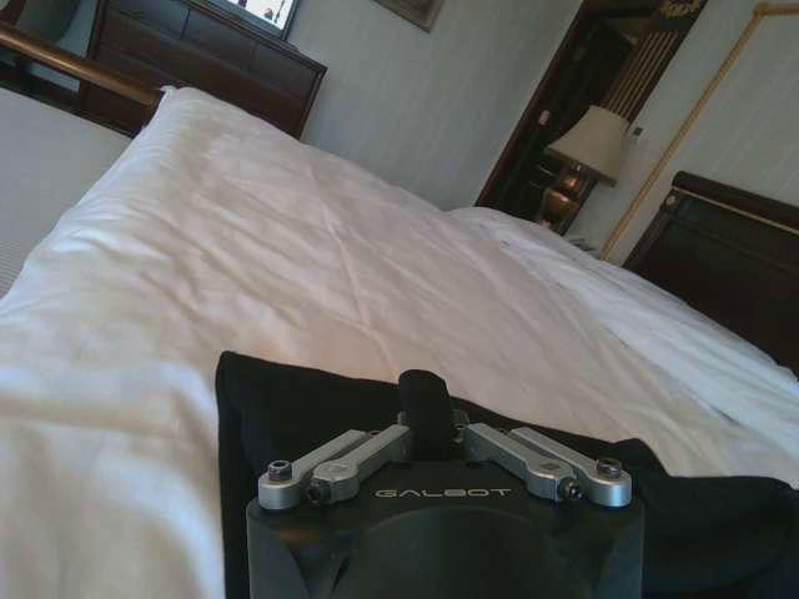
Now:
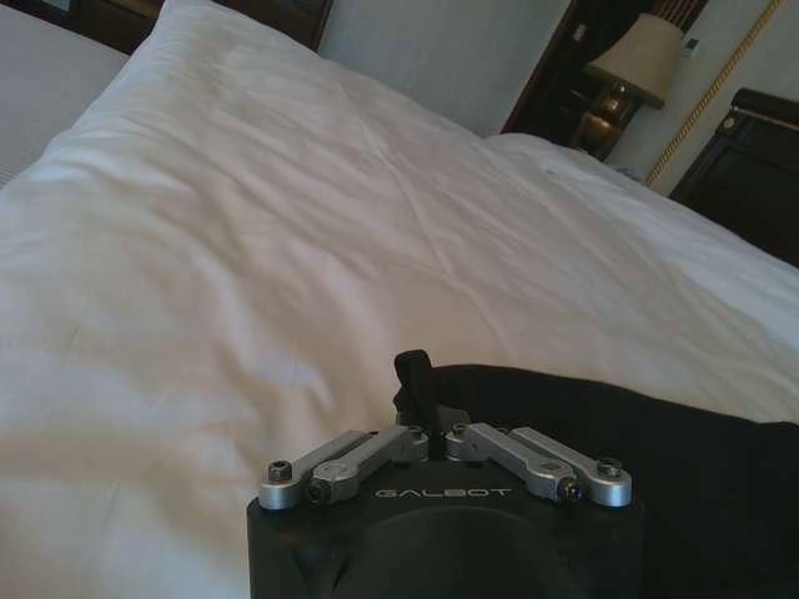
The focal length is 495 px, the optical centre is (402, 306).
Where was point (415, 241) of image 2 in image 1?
[343, 299]
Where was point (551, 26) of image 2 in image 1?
[518, 112]
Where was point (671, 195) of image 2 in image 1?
[624, 264]
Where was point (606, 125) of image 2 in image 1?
[565, 200]
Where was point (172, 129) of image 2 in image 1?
[159, 212]
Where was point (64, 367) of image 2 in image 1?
[74, 369]
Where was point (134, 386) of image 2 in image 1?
[117, 383]
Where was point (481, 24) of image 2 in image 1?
[454, 109]
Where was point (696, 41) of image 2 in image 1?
[641, 130]
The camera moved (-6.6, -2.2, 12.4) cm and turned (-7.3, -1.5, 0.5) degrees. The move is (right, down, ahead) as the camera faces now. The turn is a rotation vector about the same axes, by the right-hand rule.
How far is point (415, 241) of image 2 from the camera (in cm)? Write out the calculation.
Same point in image 1: (343, 299)
Lens distortion: small
Without the rotation = (343, 299) rotated by (7.3, 1.5, -0.5) degrees = (355, 236)
Shift in x = 355 - 415 = -60 px
Pixels from centre = 355 - 402 = -47 px
Depth = (focal length · move right - pixels from centre · move ahead) / shift = (495 · (-6.6) - (-47) · 12.4) / (-60) = (-3267 - (-582.8)) / (-60) = -2684.2 / (-60) = 44.7 cm
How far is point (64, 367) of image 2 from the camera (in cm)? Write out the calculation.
Same point in image 1: (74, 369)
Lens distortion: small
Without the rotation = (74, 369) rotated by (7.3, 1.5, -0.5) degrees = (95, 308)
Shift in y = 308 - 367 = -59 px
Pixels from centre = 308 - 306 = 2 px
Depth = (focal length · move down - pixels from centre · move ahead) / shift = (495 · (-2.2) - 2 · 12.4) / (-59) = (-1089 - 24.8) / (-59) = -1113.8 / (-59) = 18.9 cm
